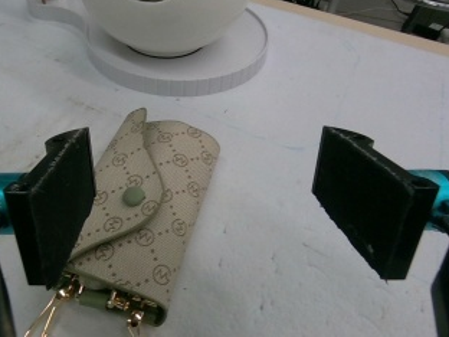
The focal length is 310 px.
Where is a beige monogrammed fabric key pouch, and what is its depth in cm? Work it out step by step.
Pixel: (157, 160)
Edge pixels: (108, 310), (169, 121)
Apparent size = √((169 - 108)² + (310 - 121)²) = 199 px
Actual size ≈ 10.8 cm
Depth = focal length × actual size / apparent size = 310 × 10.8 / 199 = 16.8 cm
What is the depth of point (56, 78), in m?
0.255
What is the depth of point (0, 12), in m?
0.326
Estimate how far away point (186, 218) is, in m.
0.158
